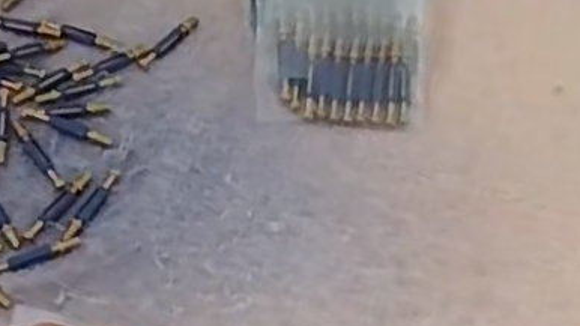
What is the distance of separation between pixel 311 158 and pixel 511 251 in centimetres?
9.1

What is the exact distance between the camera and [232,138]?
41.0 cm

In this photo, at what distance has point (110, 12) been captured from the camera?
44.0 cm

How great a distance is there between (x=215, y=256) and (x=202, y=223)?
0.016m

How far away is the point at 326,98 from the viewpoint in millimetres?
425

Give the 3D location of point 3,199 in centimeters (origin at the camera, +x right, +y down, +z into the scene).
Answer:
(-12.1, 1.5, 37.4)

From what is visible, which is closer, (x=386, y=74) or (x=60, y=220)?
(x=60, y=220)

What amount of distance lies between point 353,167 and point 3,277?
159mm

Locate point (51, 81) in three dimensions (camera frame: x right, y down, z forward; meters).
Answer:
(-0.109, -0.037, 0.409)

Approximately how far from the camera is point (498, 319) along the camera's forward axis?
0.381 meters

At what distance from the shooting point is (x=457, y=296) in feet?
1.263

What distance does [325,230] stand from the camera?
39.1 centimetres

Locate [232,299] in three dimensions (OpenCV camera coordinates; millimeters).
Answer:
(-24, 55, 369)

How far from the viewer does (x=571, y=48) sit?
1.533 feet

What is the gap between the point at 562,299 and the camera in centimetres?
39.0

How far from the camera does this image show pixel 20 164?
0.385m

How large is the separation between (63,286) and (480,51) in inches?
9.04

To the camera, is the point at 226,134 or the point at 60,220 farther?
the point at 226,134

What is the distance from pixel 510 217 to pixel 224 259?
12.5 centimetres
